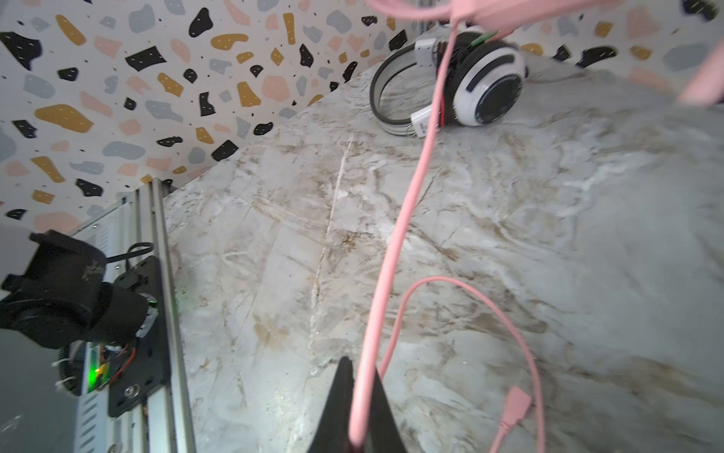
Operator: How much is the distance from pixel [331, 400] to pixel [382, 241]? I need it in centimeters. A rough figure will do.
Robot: 26 cm
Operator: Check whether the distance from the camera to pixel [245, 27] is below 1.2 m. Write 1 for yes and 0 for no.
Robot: 1
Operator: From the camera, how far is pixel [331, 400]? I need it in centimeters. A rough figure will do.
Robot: 7 cm
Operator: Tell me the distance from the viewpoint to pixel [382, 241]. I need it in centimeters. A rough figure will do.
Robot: 33 cm
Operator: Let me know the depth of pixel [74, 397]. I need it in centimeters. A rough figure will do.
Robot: 32 cm
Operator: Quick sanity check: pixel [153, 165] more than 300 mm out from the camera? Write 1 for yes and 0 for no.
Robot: 1
